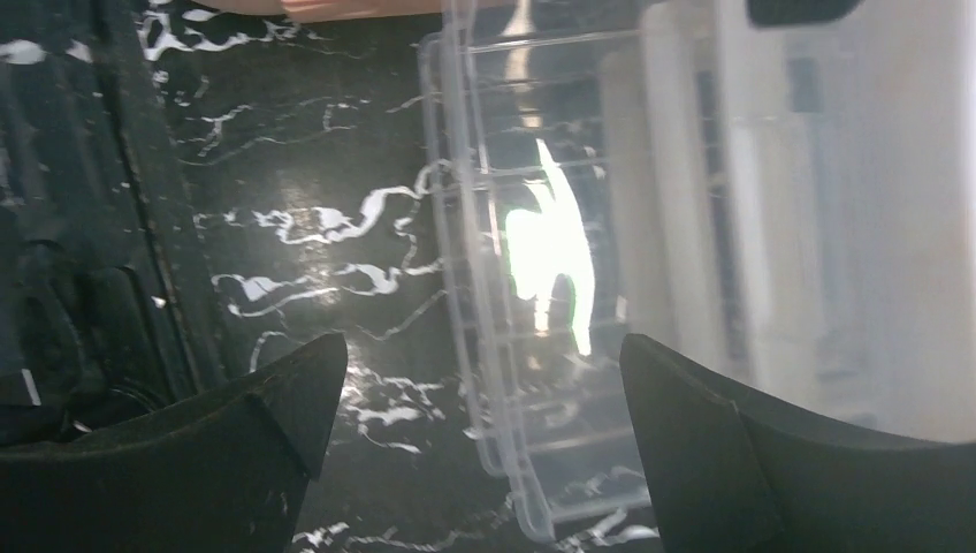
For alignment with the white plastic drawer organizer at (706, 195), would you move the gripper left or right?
right
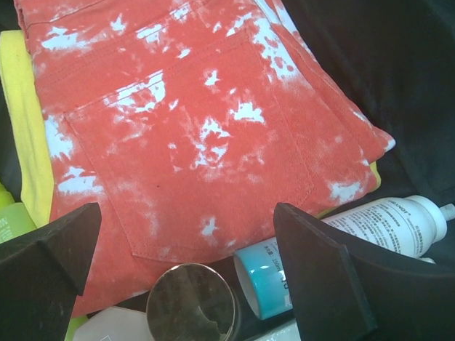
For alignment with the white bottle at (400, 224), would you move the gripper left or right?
right
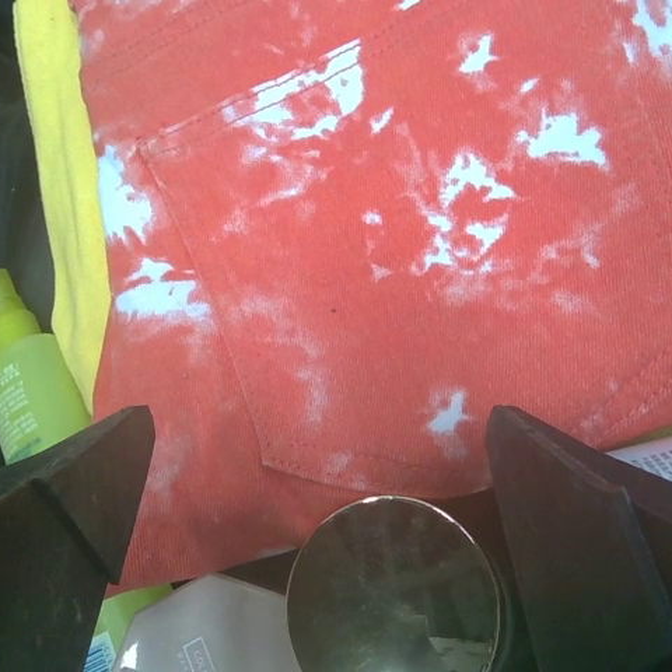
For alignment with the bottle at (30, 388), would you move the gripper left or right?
left
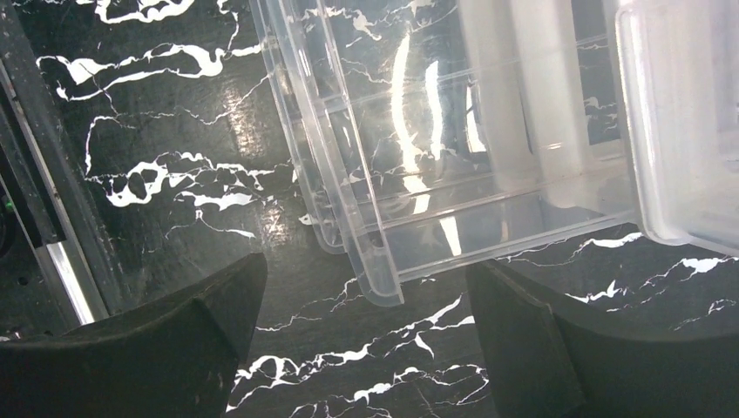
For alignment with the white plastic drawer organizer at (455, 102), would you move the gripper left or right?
right
